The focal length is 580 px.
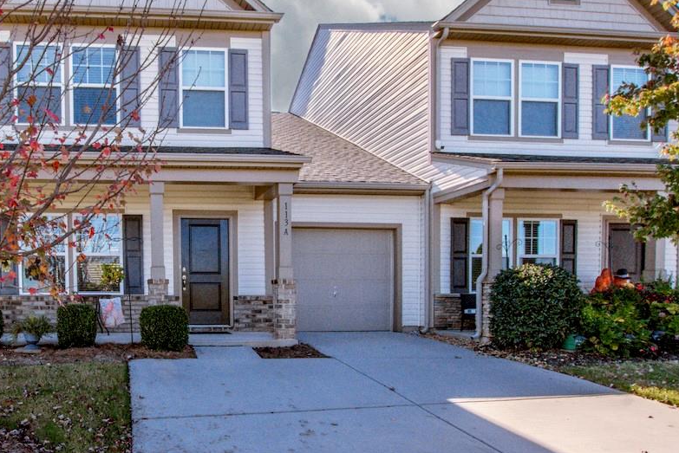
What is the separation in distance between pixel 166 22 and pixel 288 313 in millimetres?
5461

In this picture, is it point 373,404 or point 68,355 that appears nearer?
point 373,404

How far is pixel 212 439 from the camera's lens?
492 centimetres

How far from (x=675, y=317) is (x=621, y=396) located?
3.11 m

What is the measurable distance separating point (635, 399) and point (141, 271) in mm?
7920

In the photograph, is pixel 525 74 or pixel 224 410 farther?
pixel 525 74

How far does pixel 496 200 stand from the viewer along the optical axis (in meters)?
10.2

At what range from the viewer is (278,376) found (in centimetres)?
730

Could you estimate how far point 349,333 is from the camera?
37.6ft

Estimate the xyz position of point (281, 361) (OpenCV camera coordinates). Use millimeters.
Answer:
(-851, 1935, 8204)

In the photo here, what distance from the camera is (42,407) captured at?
5.32m

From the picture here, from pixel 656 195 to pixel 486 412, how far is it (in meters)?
4.14

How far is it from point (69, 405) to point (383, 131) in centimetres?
1002

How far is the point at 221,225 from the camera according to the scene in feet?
35.7

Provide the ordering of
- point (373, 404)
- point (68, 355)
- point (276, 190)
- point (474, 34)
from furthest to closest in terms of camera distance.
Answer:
point (474, 34)
point (276, 190)
point (68, 355)
point (373, 404)

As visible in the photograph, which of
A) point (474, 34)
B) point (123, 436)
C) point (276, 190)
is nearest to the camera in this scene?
point (123, 436)

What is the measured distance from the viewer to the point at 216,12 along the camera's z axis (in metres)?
10.2

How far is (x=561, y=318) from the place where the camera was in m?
9.42

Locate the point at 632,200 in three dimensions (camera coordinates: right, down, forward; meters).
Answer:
(4.01, -0.36, 8.46)

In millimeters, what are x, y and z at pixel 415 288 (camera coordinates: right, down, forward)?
(1498, 1260, 11866)

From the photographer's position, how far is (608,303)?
971cm

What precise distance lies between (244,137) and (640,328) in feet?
23.6

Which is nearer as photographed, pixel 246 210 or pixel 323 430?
pixel 323 430
